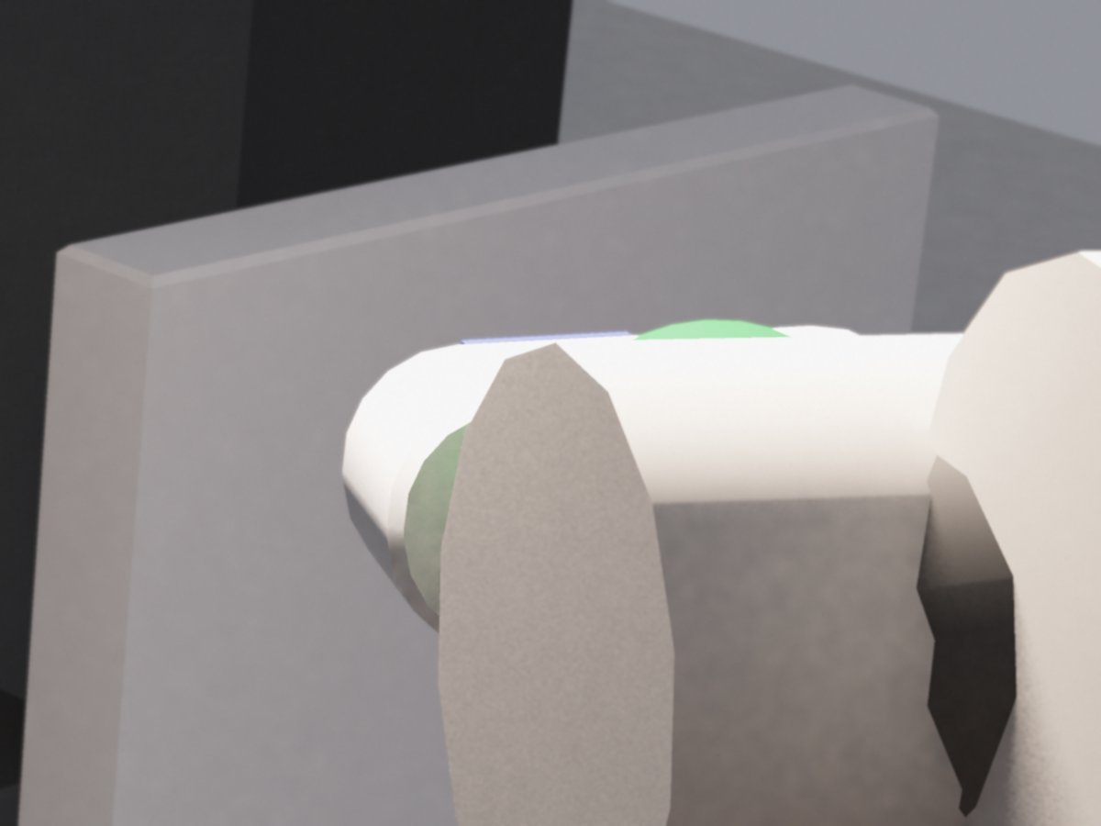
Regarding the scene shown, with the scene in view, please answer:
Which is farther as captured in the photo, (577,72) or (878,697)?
(577,72)

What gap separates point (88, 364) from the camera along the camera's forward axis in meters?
1.91

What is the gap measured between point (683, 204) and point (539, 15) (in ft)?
4.32

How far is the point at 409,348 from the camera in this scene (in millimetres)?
2024

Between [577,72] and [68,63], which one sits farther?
[577,72]

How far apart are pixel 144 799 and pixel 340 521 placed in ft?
0.52

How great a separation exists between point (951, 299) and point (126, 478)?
10.359ft

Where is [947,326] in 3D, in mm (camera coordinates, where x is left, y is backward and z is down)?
(-445, -4897, -97)

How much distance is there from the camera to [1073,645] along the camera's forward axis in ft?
1.96

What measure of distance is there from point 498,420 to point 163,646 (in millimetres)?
1295

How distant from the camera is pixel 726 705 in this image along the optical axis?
0.61 m

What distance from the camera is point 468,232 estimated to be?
203.3 cm

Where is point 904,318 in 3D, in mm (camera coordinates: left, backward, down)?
(-189, -2336, -50)

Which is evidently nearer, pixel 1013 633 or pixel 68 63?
pixel 1013 633

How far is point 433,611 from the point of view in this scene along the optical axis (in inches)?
30.65

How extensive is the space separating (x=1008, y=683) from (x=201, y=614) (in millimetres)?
1369

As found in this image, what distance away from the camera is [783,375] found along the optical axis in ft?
2.11

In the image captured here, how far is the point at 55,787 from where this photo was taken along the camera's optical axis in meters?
1.98

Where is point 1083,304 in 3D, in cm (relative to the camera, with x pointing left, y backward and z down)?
(-7.2, -59.3, -1.5)

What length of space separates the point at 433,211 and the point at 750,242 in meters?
0.24

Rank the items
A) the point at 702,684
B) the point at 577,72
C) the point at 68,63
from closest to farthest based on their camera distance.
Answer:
the point at 702,684
the point at 68,63
the point at 577,72

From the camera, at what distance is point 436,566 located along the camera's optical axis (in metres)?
0.78

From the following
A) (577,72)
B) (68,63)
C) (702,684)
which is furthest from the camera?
(577,72)
